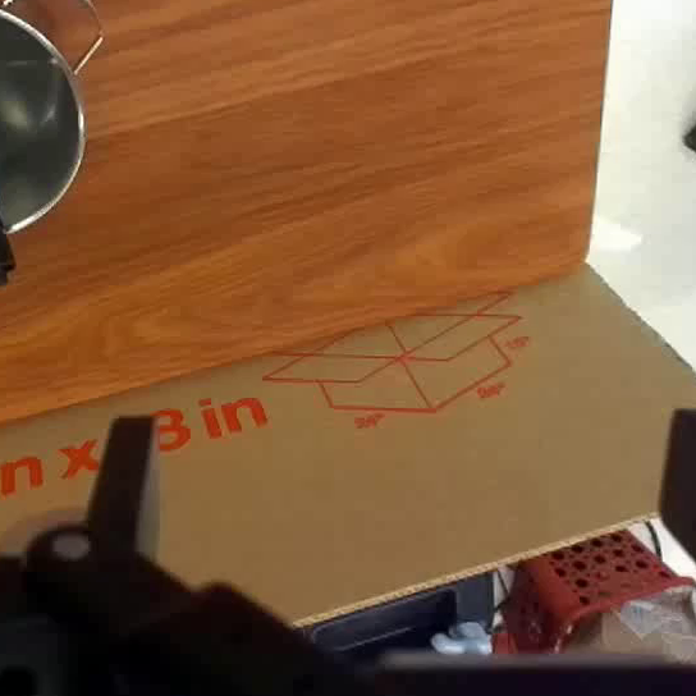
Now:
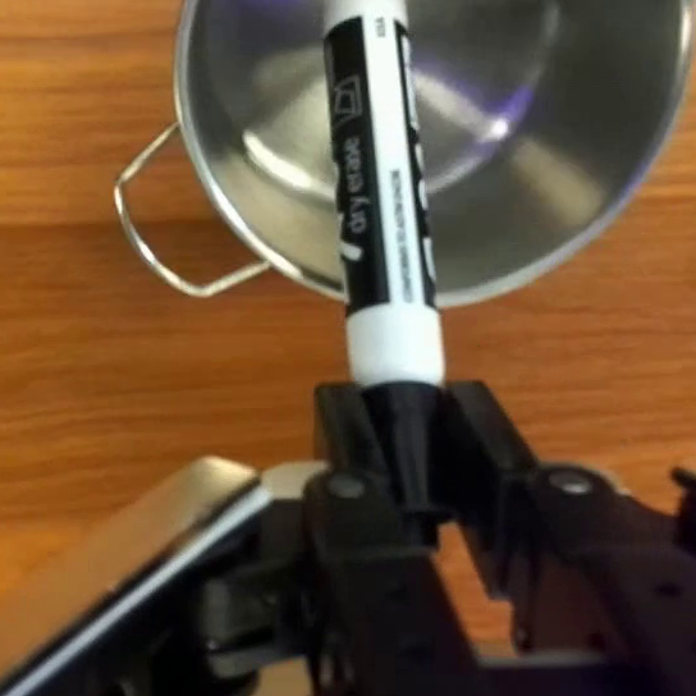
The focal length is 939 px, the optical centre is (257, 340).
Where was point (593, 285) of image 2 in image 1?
[133, 179]
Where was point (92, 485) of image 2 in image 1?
out of view
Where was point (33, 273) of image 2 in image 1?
out of view
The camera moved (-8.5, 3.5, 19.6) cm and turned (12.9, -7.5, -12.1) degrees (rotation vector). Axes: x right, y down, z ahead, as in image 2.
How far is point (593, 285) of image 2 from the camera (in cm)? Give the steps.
Match in image 1: (133, 179)
Lens distortion: small
Without the rotation = (133, 179) rotated by (-12.9, 7.5, 12.1) degrees = (271, 382)
Disparity in x = 271 − 593 = -322 px
Pixels from centre = 271 − 257 = 14 px
Depth = (focal length × move right − pixels from centre × move ahead) ÷ disparity = (939 × (-8.5) − 14 × 19.6) ÷ (-322) = (-7981.5 − 274.4) ÷ (-322) = -8255.9 ÷ (-322) = 25.6 cm
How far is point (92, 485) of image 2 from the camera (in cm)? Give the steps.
Match in image 1: out of view, so can't triangulate
Depth ≈ 28.4 cm
